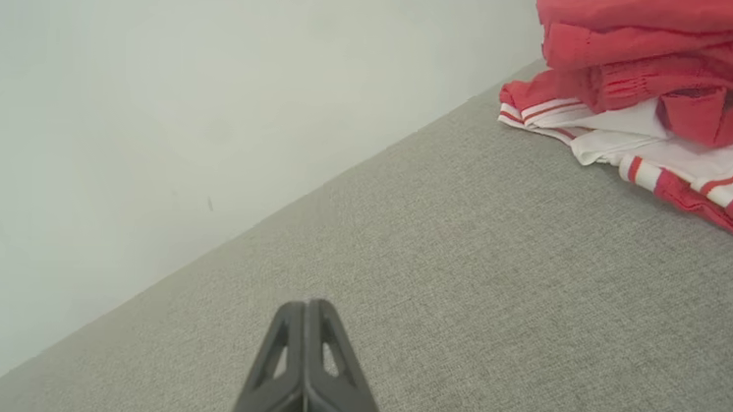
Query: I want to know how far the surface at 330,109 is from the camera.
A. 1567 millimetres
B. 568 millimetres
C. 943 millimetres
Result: B
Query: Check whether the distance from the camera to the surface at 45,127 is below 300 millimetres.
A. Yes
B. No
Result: B
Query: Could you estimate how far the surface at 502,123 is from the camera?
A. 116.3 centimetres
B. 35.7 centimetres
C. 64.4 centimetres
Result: B
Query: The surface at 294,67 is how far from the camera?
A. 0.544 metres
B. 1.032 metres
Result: A
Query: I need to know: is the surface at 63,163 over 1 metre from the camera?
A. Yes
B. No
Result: B
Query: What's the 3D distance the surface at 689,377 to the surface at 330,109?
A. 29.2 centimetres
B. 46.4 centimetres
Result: B
